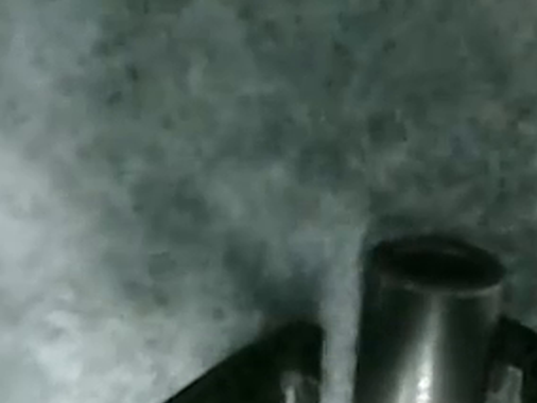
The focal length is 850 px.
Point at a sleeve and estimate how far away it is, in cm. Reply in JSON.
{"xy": [416, 369], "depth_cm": 10.2}
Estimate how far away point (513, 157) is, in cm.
11.4
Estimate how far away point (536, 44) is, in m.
0.110
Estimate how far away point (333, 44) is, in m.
0.103
